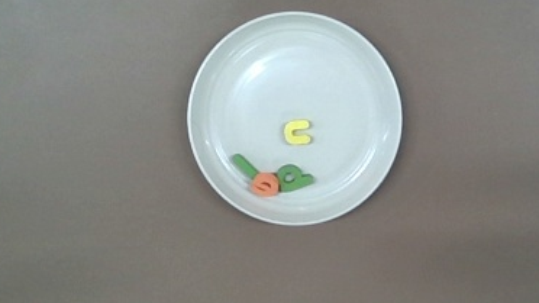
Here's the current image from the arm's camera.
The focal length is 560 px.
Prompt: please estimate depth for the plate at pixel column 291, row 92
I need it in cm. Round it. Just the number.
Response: 54

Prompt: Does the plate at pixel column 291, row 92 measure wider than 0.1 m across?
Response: yes

